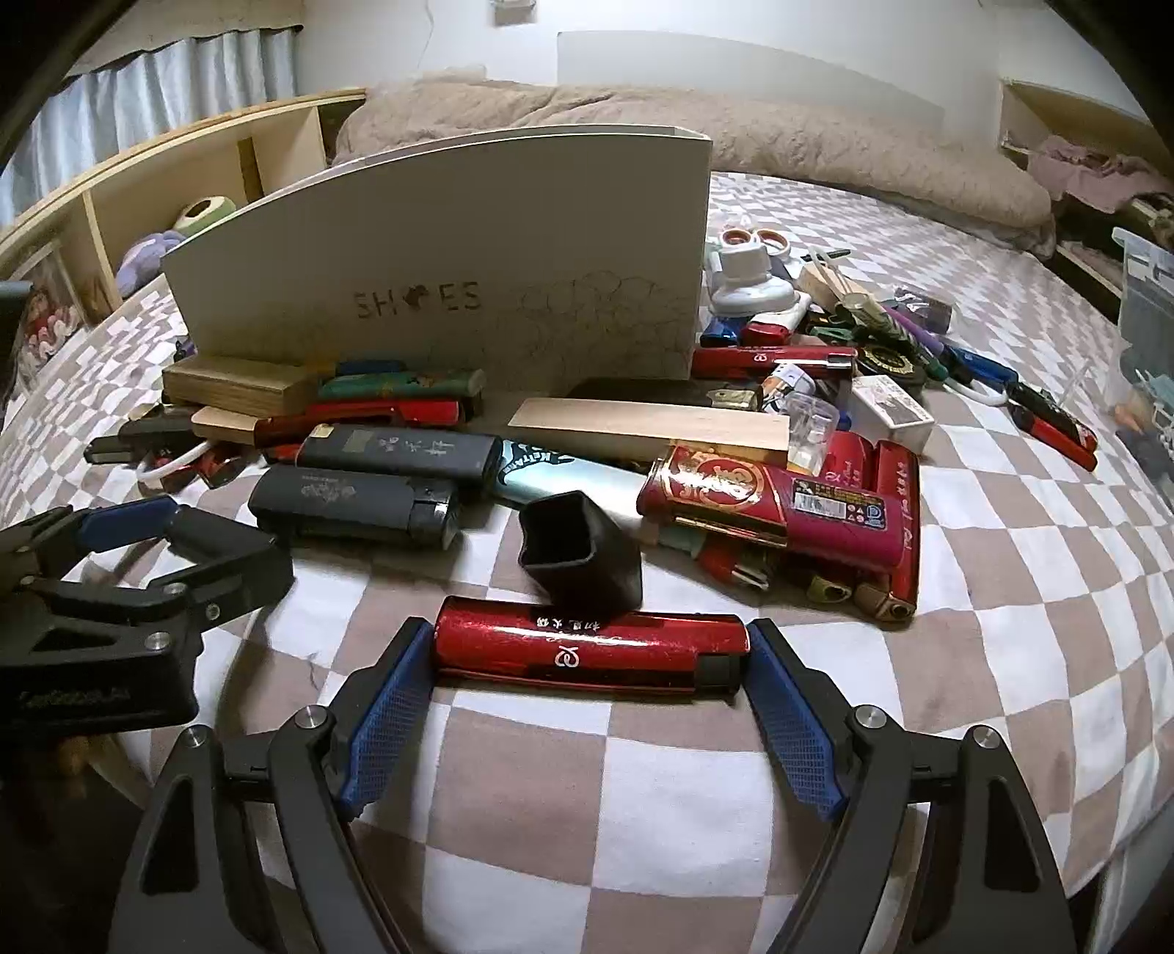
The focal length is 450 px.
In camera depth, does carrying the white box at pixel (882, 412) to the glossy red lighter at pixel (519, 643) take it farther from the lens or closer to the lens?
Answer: closer
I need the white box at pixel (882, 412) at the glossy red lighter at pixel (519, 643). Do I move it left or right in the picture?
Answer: left
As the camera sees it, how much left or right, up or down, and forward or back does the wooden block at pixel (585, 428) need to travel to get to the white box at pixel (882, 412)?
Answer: right 4.8 inches, up 0.5 inches and forward 0.3 inches
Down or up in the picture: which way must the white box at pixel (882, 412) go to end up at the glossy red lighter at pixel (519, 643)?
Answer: down
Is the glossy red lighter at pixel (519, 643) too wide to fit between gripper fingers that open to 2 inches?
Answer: no
